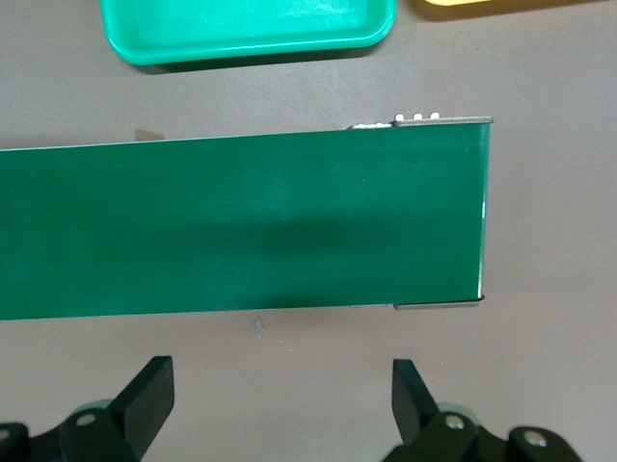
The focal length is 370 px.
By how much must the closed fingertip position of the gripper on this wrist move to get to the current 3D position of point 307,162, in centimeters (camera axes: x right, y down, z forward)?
(0.8, -11.6, 13.7)

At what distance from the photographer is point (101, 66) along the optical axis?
1.161ft

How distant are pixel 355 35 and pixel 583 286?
34.7 cm

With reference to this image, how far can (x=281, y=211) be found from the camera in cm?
30.9

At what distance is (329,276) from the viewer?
0.320 meters

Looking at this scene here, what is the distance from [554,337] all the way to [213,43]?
462 millimetres

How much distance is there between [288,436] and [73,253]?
312 mm

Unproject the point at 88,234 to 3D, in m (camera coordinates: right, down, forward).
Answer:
(-0.190, 0.001, 0.316)

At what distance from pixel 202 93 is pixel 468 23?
255 millimetres

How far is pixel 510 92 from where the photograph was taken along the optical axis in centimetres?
35.2

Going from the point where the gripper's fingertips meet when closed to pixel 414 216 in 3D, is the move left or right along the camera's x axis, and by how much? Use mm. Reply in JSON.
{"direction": "right", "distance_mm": 96}

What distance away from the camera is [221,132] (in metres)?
0.365

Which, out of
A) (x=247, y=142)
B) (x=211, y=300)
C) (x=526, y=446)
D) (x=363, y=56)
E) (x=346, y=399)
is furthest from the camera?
(x=346, y=399)

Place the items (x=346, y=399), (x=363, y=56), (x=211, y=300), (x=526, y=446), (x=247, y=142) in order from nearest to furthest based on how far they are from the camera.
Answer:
(x=526, y=446), (x=247, y=142), (x=211, y=300), (x=363, y=56), (x=346, y=399)

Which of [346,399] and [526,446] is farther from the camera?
[346,399]

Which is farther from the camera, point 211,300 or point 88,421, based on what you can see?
point 211,300

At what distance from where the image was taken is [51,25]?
347 mm

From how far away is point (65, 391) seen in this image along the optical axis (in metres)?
0.433

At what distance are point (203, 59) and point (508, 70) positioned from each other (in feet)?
0.922

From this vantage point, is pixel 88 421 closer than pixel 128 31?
Yes

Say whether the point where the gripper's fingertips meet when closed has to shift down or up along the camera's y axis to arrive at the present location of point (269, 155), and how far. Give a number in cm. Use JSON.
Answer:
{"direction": "up", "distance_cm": 12.2}

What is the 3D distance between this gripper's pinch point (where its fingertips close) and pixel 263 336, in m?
0.258

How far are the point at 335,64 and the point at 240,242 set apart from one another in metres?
0.189

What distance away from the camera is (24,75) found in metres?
0.357

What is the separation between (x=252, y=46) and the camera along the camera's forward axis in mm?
323

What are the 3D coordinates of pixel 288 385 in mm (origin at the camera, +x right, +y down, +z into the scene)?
(-26, 175, 426)

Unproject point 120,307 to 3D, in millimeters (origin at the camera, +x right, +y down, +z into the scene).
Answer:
(-170, 67, 329)
